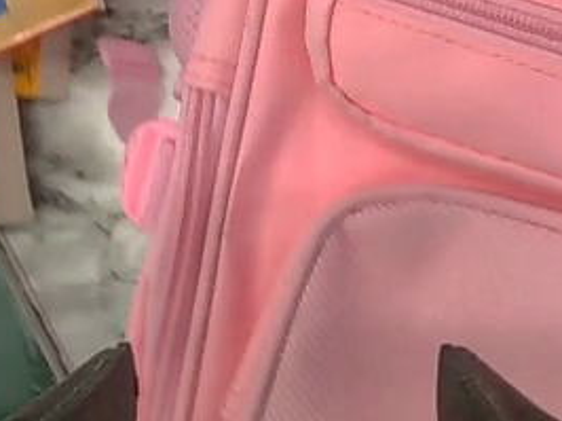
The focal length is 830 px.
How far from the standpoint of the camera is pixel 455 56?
0.663 feet

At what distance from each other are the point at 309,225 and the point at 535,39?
73 mm

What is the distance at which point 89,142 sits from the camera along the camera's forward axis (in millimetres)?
372

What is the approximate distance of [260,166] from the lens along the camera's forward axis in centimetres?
21.8

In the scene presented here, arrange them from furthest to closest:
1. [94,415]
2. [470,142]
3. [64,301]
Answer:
[64,301], [470,142], [94,415]

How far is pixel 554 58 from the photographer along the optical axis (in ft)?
0.65

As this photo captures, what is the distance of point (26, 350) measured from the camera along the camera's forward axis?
36.7cm

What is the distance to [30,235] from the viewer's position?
0.38 m

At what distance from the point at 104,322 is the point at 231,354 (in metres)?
0.15

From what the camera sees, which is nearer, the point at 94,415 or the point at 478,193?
the point at 94,415

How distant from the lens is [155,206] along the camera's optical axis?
238 millimetres

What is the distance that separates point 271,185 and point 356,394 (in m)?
0.06

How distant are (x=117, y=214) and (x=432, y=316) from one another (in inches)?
7.28

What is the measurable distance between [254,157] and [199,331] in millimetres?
51

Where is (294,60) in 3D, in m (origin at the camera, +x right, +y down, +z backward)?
(0.004, -0.038, -0.212)

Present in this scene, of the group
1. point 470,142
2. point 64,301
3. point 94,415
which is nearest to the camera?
point 94,415

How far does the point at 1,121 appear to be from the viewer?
13.70 inches

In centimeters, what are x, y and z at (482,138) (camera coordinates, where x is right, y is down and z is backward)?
(5.1, -1.8, -20.7)

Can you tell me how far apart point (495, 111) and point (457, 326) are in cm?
6.0

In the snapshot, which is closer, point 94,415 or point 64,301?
point 94,415

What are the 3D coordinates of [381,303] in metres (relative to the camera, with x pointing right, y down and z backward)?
(0.027, 0.025, -0.224)

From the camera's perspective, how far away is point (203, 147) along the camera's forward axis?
0.22m
